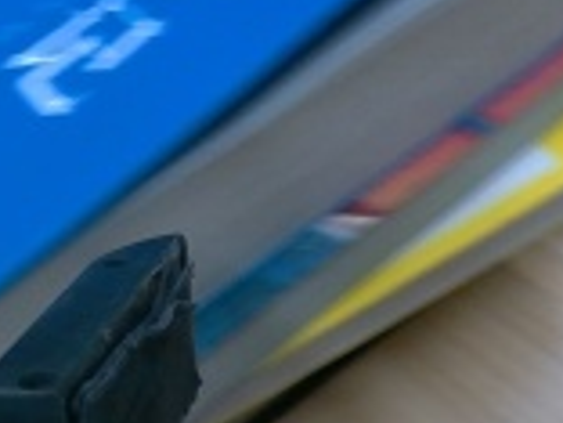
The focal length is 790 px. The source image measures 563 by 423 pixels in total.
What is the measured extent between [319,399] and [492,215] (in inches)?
2.74

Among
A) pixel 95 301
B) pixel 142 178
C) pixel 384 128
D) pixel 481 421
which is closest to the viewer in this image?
pixel 95 301

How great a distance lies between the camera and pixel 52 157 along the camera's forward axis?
0.135 metres

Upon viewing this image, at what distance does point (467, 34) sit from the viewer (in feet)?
0.510

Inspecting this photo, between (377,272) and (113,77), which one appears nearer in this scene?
(113,77)

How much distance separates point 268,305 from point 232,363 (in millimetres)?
15

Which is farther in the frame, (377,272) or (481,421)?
(481,421)

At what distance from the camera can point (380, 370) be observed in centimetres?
20.7

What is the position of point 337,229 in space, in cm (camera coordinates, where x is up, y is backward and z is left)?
(-0.4, -15.8, -1.2)

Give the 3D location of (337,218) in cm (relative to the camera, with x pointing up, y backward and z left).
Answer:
(-0.2, -15.9, -1.2)

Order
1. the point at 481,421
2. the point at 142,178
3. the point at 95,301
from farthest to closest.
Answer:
1. the point at 481,421
2. the point at 142,178
3. the point at 95,301

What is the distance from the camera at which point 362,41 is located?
14.2 centimetres

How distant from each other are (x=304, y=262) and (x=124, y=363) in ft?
0.263

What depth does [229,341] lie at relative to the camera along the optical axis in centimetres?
15.2

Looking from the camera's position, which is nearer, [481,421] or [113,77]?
[113,77]

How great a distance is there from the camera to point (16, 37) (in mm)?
158

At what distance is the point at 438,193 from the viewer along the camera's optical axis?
166 mm

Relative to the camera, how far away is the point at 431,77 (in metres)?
0.155

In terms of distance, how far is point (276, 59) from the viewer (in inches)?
5.38

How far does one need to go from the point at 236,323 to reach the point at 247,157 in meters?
0.034

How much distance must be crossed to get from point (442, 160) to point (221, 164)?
52 mm

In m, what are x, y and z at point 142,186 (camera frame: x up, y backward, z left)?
(0.004, -0.132, 0.022)

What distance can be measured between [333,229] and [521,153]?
0.053m
